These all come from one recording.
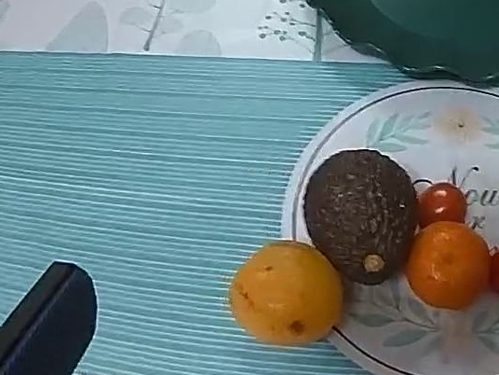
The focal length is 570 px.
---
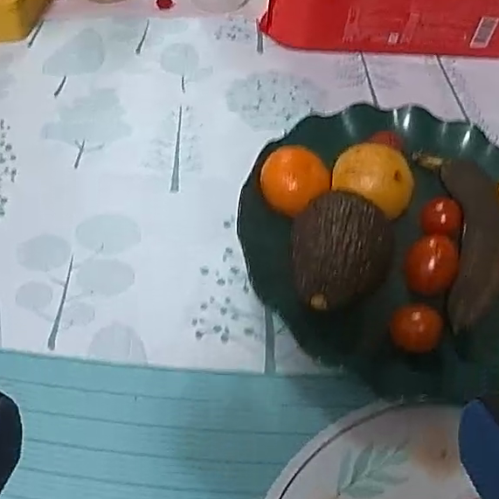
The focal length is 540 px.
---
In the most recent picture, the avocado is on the right.
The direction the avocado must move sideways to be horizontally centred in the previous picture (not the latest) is left.
